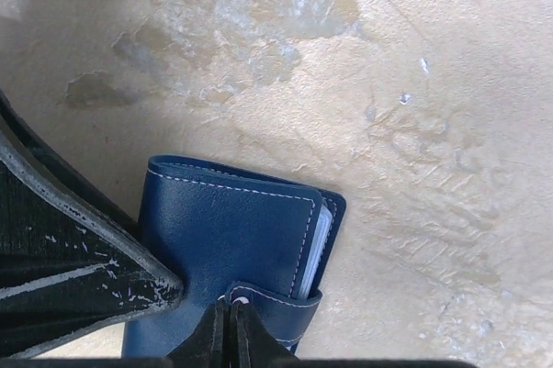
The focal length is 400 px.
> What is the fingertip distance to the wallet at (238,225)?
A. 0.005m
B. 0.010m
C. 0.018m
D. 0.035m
D
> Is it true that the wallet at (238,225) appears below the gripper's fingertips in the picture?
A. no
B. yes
A
